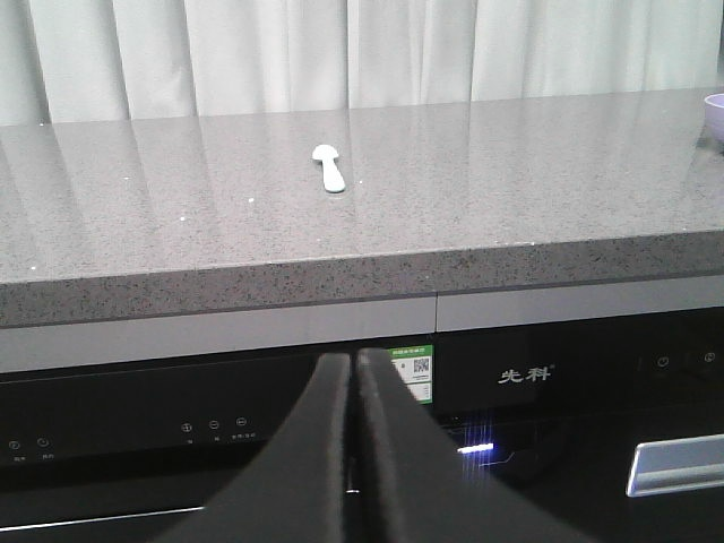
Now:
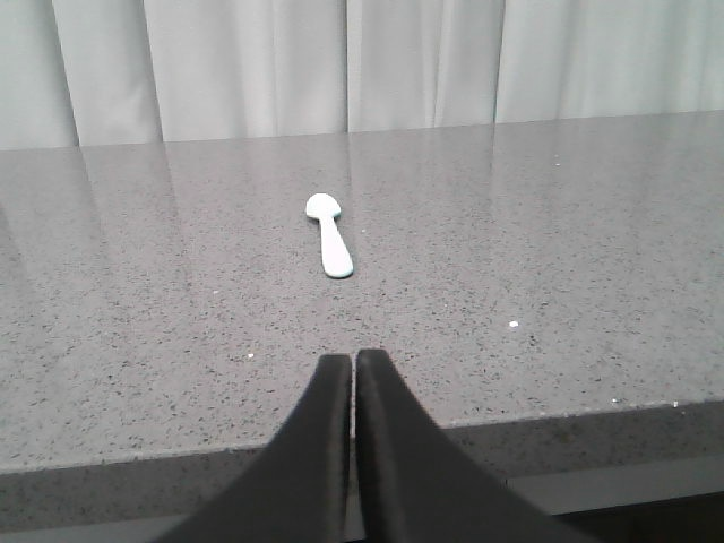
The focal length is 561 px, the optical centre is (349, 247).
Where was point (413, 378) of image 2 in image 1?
[377, 235]
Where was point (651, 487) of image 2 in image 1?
[526, 304]
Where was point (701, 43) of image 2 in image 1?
[643, 34]
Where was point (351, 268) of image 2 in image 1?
[343, 187]
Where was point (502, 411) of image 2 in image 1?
[428, 247]
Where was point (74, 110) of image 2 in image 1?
[127, 90]
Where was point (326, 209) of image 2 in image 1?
[327, 154]
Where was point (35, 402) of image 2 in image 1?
[147, 247]
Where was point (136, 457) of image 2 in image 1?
[213, 267]
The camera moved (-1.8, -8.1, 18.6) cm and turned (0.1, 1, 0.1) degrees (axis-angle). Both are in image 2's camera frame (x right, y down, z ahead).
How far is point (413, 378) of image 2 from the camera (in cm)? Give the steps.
Match in image 1: (377, 235)
Lens distortion: small
Without the rotation = (377, 235) rotated by (-0.1, -1, -0.1) degrees = (367, 236)
Shift in y = 236 − 378 = -142 px
Pixels from centre = 236 − 247 = -11 px
Depth = (focal length × move down − pixels from centre × move ahead) ÷ shift = (561 × (-8.1) − (-11) × 18.6) ÷ (-142) = (-4544.1 − (-204.6)) ÷ (-142) = -4339.5 ÷ (-142) = 30.6 cm
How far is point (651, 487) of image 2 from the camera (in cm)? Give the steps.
Match in image 1: (526, 304)
Lens distortion: small
Without the rotation = (526, 304) rotated by (-0.1, -1, -0.1) degrees = (515, 304)
Shift in y = 304 − 487 = -183 px
Pixels from centre = 304 − 247 = 57 px
Depth = (focal length × move down − pixels from centre × move ahead) ÷ shift = (561 × (-8.1) − 57 × 18.6) ÷ (-183) = (-4544.1 − 1060.2) ÷ (-183) = -5604.3 ÷ (-183) = 30.6 cm
